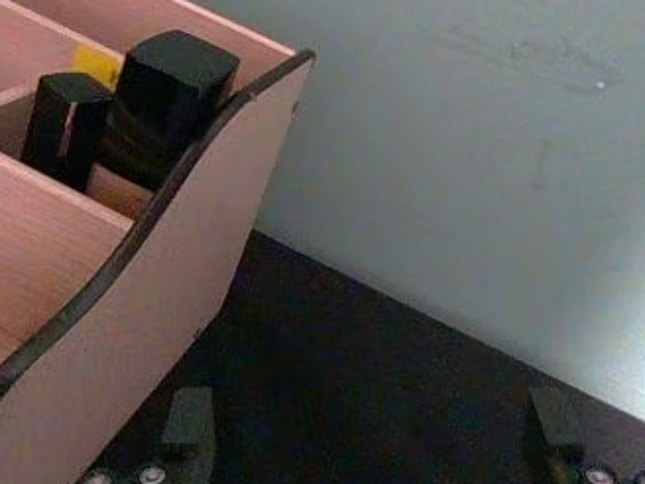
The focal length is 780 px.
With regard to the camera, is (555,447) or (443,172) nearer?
(555,447)

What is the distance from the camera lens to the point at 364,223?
0.444 meters

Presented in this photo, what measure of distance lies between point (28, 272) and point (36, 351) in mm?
63

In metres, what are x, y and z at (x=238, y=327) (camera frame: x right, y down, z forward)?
(-0.040, 0.040, 0.375)

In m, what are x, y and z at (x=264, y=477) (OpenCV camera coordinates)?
(-0.022, 0.089, 0.307)

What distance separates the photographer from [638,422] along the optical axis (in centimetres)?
42.2

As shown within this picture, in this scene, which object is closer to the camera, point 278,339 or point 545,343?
point 278,339

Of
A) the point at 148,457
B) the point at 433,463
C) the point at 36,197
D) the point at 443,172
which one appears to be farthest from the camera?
the point at 443,172

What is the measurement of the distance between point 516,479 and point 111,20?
269 mm

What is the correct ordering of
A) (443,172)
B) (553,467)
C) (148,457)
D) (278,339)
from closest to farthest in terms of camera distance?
(553,467) < (148,457) < (278,339) < (443,172)

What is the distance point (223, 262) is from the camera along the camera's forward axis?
0.333 m

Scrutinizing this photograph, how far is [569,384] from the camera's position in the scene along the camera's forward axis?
1.415 ft

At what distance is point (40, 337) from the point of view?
0.193m

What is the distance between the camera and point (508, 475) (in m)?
0.355

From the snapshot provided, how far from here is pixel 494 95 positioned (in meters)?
0.390

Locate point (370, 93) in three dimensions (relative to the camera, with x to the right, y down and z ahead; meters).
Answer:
(0.026, -0.080, 0.408)

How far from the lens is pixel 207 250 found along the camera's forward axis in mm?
300

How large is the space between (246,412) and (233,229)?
3.02 inches

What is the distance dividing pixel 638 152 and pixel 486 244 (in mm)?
93

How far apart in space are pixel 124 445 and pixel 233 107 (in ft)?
0.449

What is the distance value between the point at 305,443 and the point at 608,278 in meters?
0.192

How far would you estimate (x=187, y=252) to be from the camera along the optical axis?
10.74 inches
